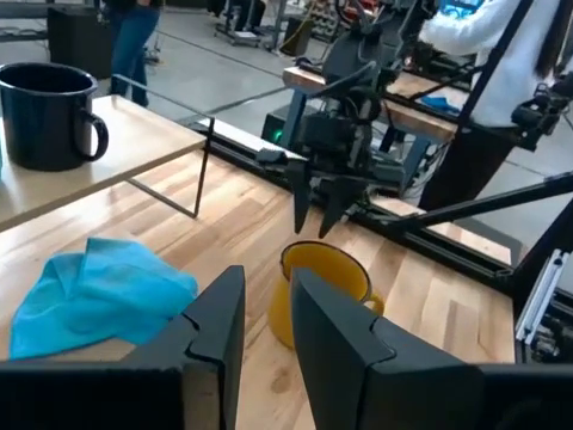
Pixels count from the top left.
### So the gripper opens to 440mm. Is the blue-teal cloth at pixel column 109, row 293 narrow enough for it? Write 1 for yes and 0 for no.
1

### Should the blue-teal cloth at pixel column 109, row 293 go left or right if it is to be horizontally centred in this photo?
right

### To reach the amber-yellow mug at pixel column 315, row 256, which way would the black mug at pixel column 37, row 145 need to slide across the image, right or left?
right

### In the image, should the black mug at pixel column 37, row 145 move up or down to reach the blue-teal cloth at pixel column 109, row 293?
down

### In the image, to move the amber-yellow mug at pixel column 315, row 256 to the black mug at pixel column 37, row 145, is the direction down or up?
up

